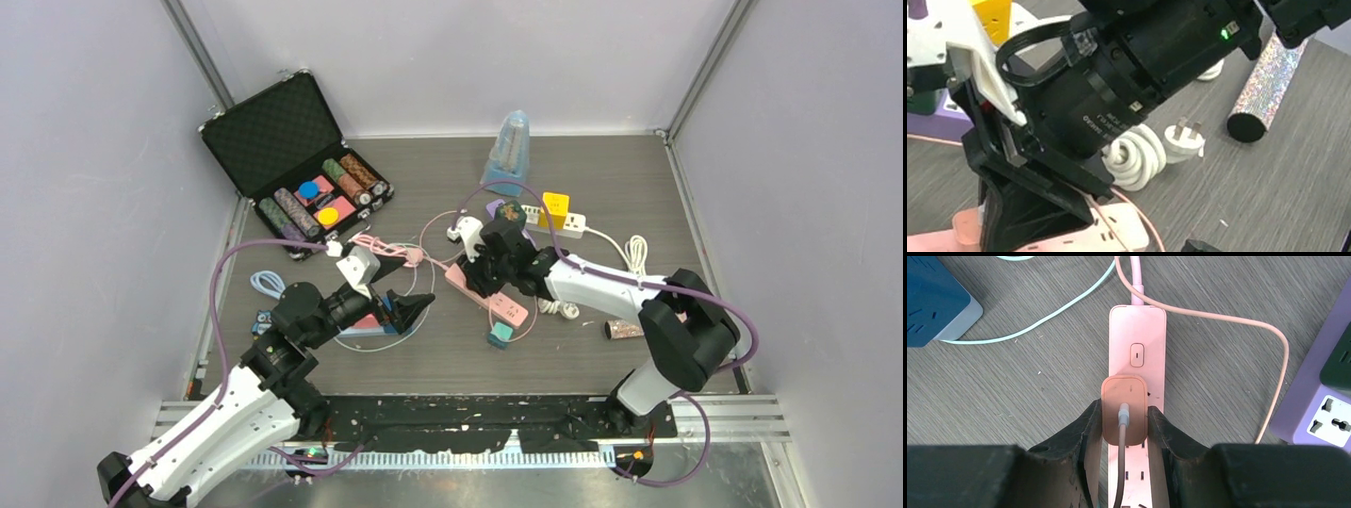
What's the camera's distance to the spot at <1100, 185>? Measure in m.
Approximately 0.301 m.
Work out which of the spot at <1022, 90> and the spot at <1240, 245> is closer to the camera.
The spot at <1022, 90>.
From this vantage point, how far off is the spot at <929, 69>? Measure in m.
Approximately 0.223 m.
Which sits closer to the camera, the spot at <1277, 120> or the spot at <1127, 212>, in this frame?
The spot at <1127, 212>.
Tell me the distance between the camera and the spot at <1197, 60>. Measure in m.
Approximately 0.270 m.
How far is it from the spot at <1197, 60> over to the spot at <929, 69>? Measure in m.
Approximately 0.126 m.
